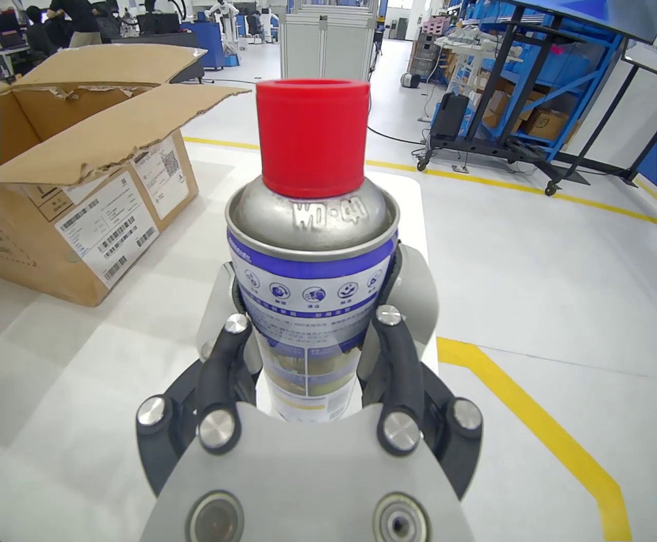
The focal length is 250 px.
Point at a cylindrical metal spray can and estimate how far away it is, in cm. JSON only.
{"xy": [313, 232], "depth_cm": 6.9}
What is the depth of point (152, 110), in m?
0.21
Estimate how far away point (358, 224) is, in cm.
7.3
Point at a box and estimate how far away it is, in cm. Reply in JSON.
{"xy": [96, 174], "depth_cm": 12.9}
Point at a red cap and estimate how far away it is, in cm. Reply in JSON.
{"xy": [313, 123], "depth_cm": 6.1}
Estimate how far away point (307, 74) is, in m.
2.46
